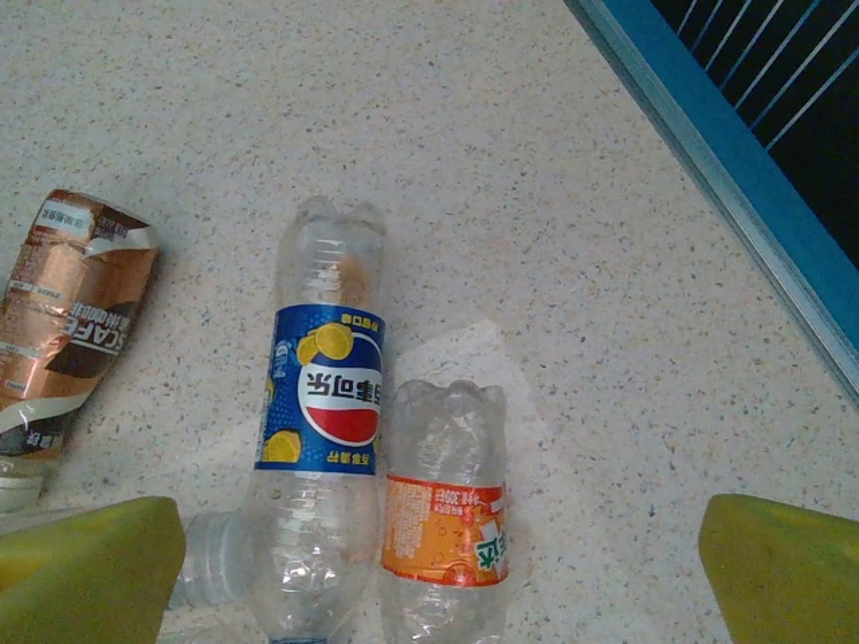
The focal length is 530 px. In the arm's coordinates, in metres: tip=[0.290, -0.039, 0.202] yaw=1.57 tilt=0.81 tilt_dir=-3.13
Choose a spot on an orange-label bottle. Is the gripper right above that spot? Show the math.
Orange-label bottle: at (446, 530)
Going straight down, the gripper lands at: (445, 522)
Error right in the image ≈ 0.001 m
Error up in the image ≈ -0.003 m
Image right, in the arm's axes = (cos(yaw), sin(yaw)) = (cos(1.57), sin(1.57)) = (0.001, 1.000)
Image up, in the arm's axes = (-sin(yaw), cos(yaw)) = (-1.000, 0.001)
Move = error right × image right + error up × image up = 0.001 × (0.001, 1.000) + (-0.003) × (-1.000, 0.001) = (0.003, 0.001) m
Target = tip + move = (0.290, -0.039) + (0.003, 0.001) = (0.293, -0.038) m
Distance to move = √(0.003² + 0.001²) = 0.003 m
Lined up (within 0.02 m)? 0.003 < 0.02, so yes
